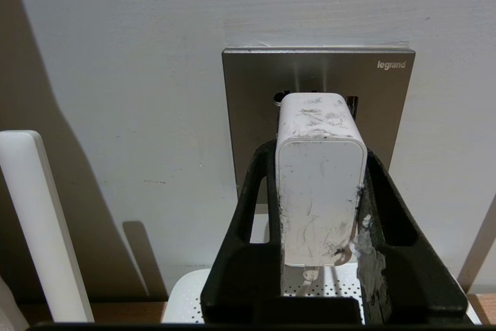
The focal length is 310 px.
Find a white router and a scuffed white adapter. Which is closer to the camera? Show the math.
White router: at (189, 298), depth ≈ 21.7 cm
Scuffed white adapter: at (321, 185), depth ≈ 11.2 cm
Comparison: 11.2 < 21.7
Closer: scuffed white adapter
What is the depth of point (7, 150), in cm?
10.6
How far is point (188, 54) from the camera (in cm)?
14.5
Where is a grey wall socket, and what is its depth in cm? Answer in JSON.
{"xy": [386, 100], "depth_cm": 15.2}
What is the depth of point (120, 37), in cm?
13.9
